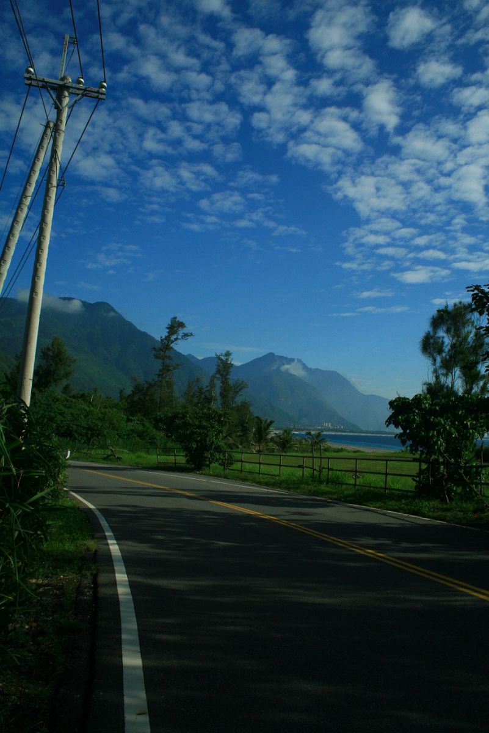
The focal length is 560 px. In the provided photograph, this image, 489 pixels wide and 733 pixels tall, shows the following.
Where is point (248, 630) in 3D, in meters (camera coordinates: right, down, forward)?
(0.03, 2.42, 5.17)

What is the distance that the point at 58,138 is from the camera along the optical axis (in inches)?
484

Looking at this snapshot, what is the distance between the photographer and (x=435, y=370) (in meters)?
31.5

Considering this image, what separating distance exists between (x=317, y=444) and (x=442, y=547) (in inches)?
1897

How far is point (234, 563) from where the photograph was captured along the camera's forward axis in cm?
786

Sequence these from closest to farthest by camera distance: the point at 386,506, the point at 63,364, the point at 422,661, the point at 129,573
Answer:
the point at 422,661
the point at 129,573
the point at 386,506
the point at 63,364

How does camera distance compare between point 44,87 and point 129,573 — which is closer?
point 129,573

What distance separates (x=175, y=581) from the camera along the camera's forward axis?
6910mm

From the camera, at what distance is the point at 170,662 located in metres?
4.42

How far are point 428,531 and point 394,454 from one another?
223 ft

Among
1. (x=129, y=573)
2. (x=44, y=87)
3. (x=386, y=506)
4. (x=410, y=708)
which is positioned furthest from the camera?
(x=386, y=506)

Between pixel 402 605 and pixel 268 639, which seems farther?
pixel 402 605

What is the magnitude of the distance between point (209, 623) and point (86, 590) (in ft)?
6.06

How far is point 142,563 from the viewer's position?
788cm

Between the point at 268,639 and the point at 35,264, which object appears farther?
the point at 35,264

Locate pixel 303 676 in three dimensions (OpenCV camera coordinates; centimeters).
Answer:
(44, 230, 419)

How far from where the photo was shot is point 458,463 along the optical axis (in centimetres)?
1580

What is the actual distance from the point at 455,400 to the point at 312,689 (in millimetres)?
13436

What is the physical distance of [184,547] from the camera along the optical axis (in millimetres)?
9047

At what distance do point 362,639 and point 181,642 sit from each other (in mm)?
1587

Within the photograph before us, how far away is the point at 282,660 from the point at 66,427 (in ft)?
175

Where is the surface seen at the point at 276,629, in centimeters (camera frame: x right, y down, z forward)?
(29, 242, 520)

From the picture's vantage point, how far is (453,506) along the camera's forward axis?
14.8 m
